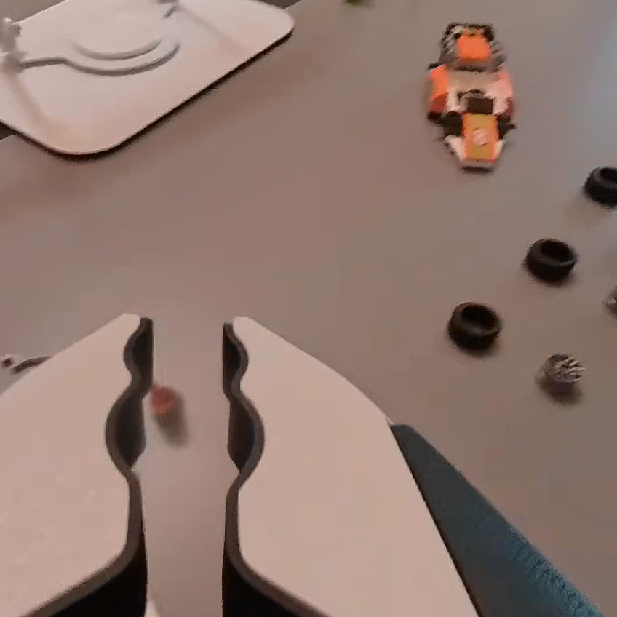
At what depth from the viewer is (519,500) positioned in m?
0.228

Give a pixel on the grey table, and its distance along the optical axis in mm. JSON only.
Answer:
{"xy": [249, 227], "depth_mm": 311}

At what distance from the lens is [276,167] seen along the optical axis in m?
0.348

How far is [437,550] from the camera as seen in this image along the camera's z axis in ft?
0.249

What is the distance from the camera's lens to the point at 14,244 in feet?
0.924

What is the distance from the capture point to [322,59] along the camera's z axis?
43.4 centimetres

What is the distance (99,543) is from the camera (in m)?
0.067

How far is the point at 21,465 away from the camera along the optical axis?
3.00 inches

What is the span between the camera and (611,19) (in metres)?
0.506
